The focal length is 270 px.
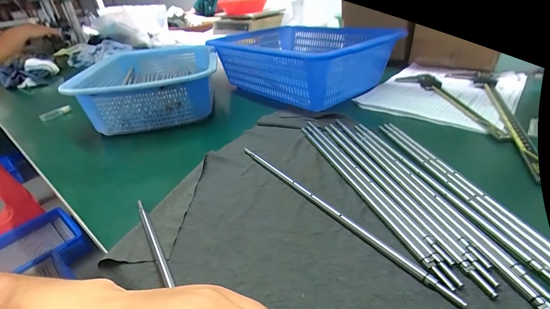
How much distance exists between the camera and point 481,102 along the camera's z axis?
1.469 ft

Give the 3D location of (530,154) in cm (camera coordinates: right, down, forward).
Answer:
(29.5, 0.0, 31.0)

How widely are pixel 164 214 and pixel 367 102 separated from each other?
38.8 centimetres

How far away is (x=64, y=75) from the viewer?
0.87 metres

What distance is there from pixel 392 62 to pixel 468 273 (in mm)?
557

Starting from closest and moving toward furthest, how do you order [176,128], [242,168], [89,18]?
[242,168] → [176,128] → [89,18]

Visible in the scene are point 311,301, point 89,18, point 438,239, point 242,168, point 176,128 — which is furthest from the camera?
point 89,18

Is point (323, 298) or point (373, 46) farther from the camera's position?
point (373, 46)

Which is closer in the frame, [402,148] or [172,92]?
[402,148]

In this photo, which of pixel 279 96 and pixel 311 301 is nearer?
pixel 311 301

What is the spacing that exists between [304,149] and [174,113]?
22.3cm

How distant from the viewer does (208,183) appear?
0.32m

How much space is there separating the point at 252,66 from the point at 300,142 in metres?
0.20

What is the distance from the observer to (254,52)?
0.48 m

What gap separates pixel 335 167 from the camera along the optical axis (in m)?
0.33

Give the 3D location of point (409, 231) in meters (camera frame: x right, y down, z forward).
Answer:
(0.116, 0.067, 0.231)

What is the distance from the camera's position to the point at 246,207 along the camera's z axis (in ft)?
0.94

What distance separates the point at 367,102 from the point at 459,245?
326mm

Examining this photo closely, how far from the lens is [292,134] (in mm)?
420

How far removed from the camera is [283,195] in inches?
11.73

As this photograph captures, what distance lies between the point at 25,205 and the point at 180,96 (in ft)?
3.82

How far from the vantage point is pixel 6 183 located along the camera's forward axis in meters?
1.08

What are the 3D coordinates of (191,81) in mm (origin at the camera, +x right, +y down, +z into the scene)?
(-129, -111, 411)
